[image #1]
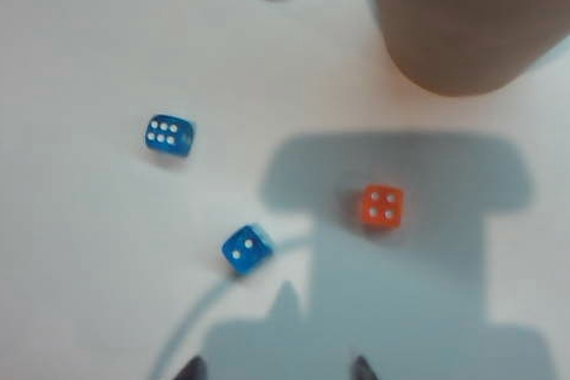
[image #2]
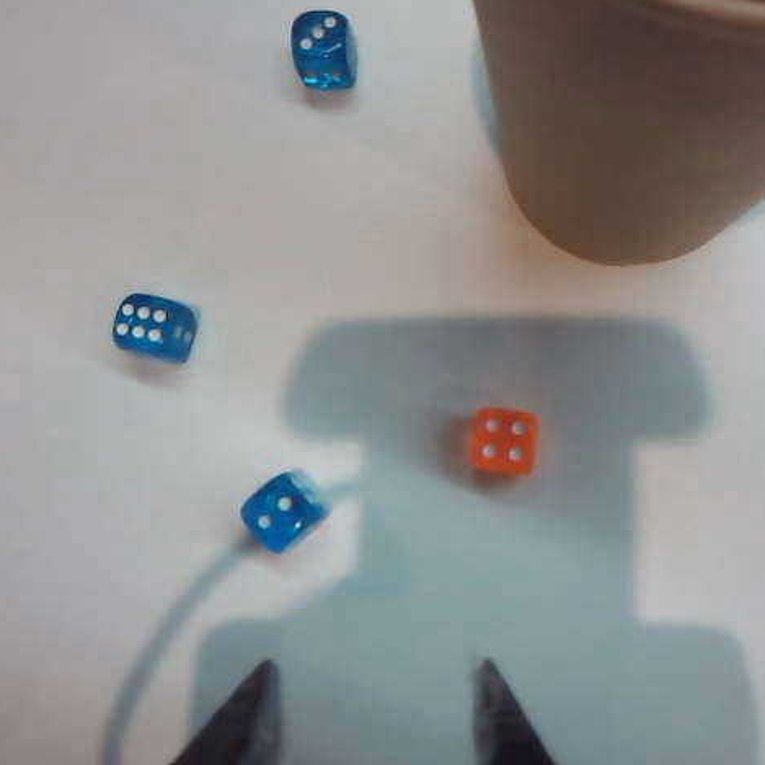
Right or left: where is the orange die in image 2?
Right
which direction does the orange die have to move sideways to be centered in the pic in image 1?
Left
